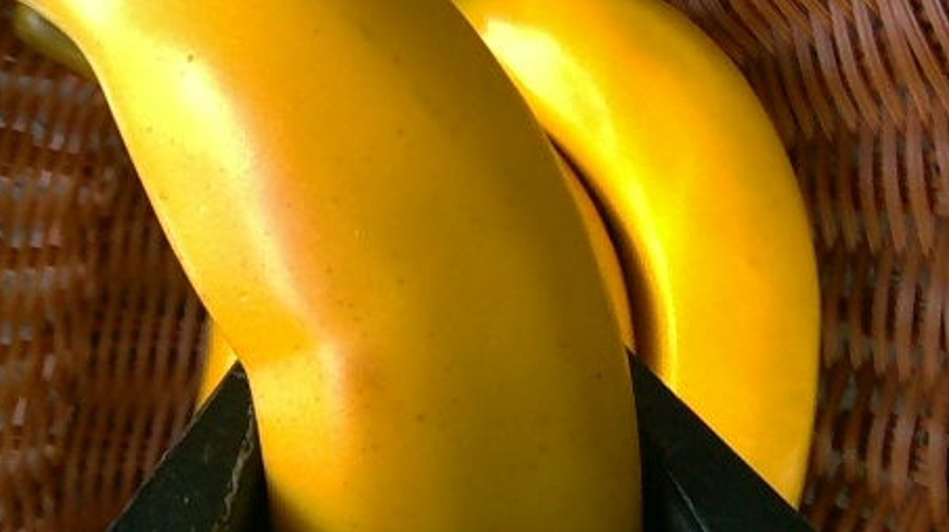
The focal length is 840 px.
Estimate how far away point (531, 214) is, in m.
0.07
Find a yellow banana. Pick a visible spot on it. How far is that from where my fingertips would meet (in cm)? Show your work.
Where the fingertips would meet: pixel (436, 360), depth ~ 10.0 cm
Yellow banana: pixel (652, 112), depth ~ 16.2 cm
Ahead = object depth - fingertip depth = 16.2 - 10.0 = 6.2 cm
Right of the fingertips ~ 4.7 cm
Down from the fingertips ~ -3.4 cm
Total distance = sqrt(ahead**2 + right**2 + down**2) = sqrt(6.2**2 + 4.7**2 + (-3.4)**2) = 8.5 cm
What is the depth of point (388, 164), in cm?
6.9
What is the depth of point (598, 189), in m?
0.17
